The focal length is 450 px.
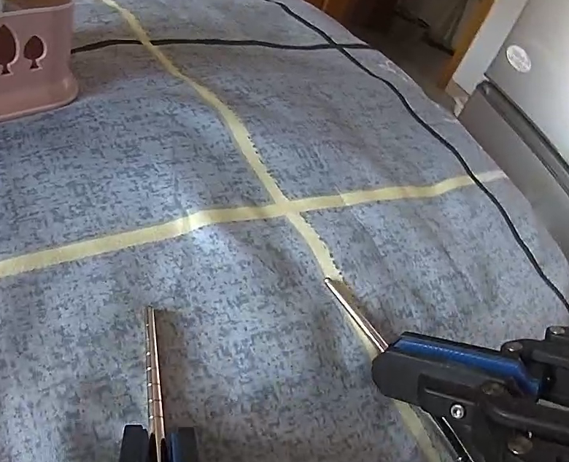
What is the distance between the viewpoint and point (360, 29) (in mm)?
2879

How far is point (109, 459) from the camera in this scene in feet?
0.339

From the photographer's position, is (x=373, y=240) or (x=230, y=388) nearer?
(x=230, y=388)

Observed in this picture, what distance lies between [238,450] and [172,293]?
0.186ft

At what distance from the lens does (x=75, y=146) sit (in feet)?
0.579

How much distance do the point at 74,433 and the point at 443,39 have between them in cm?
414.8

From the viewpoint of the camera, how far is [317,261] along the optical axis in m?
0.181

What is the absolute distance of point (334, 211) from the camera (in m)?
0.206

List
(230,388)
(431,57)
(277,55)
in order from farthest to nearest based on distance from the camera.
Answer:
1. (431,57)
2. (277,55)
3. (230,388)

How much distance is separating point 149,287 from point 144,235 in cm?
2.4

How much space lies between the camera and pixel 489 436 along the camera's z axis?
4.32 inches

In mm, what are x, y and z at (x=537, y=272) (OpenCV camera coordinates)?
(163, 16, 253)

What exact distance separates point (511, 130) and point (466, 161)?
65.6cm

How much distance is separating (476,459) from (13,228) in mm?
171

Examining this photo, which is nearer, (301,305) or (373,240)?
(301,305)

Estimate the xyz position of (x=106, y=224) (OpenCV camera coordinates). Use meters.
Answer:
(-0.064, -0.004, 0.155)

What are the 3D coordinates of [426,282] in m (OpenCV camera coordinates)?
(0.066, 0.021, 0.201)

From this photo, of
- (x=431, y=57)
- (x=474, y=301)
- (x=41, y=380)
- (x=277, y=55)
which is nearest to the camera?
(x=41, y=380)

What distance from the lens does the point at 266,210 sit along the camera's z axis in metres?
0.189

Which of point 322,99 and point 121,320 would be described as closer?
point 121,320

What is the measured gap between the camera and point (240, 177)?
198 mm

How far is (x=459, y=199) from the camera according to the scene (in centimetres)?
26.2

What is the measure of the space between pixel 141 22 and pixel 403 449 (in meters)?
0.294
